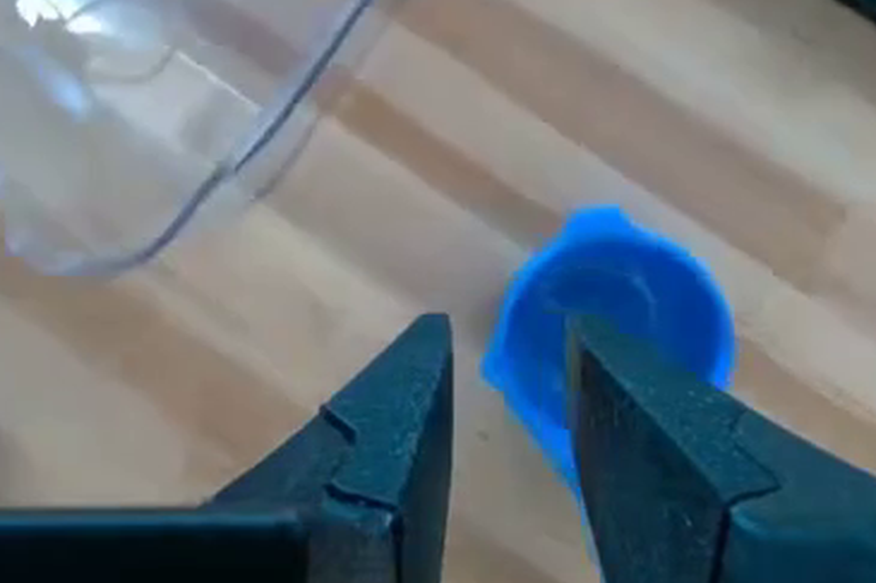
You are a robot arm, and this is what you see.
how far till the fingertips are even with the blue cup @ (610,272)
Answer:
about 5.5 inches
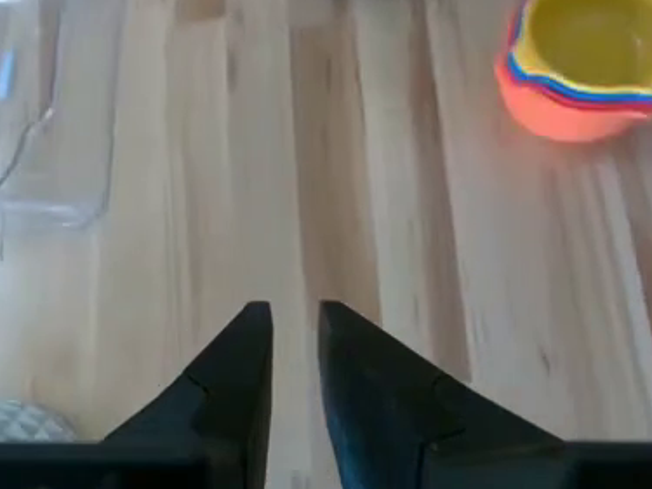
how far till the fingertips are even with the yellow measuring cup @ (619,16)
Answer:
about 7.8 inches
